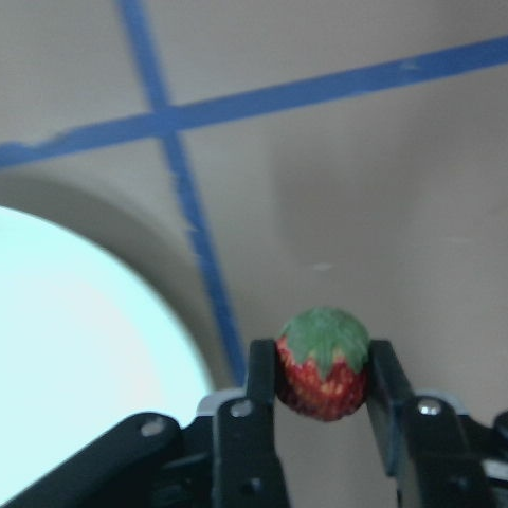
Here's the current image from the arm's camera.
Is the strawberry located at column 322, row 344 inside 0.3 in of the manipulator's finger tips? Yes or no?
No
